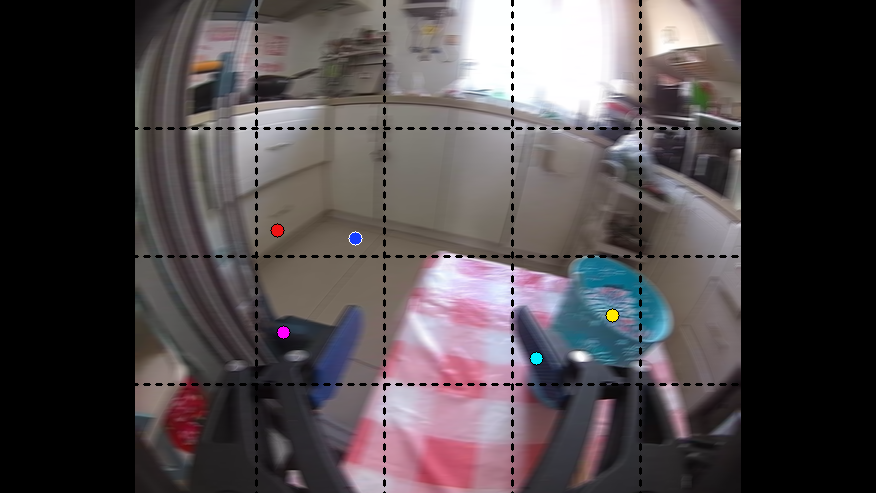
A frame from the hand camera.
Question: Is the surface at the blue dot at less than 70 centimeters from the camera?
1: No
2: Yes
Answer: 1

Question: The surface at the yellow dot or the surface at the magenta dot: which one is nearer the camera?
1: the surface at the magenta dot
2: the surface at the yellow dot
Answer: 2

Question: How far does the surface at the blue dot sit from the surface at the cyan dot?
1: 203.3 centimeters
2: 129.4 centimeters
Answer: 2

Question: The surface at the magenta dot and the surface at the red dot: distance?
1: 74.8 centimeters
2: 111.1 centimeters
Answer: 1

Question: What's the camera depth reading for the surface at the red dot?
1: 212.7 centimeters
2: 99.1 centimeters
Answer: 2

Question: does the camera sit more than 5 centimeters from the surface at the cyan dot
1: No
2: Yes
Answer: 2

